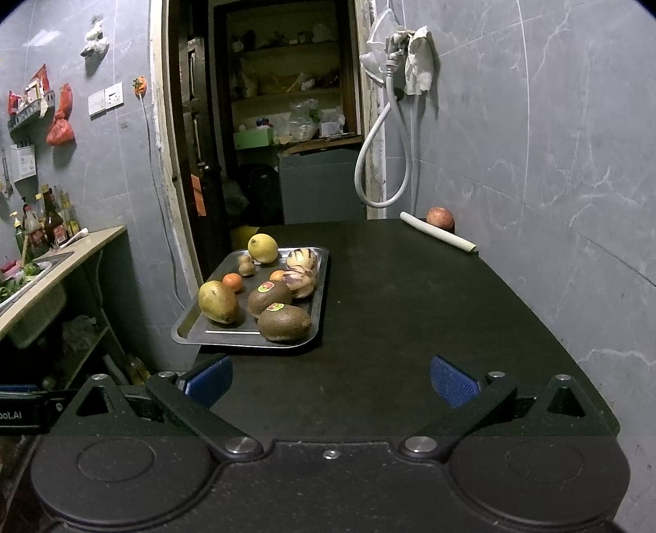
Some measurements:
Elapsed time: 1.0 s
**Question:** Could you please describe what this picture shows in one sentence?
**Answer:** A metal tray of fruit and vegetables sits on a dark surface in a room with grey marbled walls, with a black two-jawed gripper in the foreground.

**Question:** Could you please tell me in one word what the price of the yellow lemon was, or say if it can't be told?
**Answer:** Unknown

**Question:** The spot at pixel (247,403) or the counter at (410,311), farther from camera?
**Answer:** counter at (410,311)

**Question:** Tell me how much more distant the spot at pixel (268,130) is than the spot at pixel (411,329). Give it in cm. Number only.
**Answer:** 158.4

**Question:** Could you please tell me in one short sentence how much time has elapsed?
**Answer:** The elapsed time is 1.0 s.

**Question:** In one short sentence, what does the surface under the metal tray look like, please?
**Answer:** It is a dark, smooth, flat tabletop.

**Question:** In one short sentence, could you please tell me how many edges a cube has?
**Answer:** A cube has 12 edges.

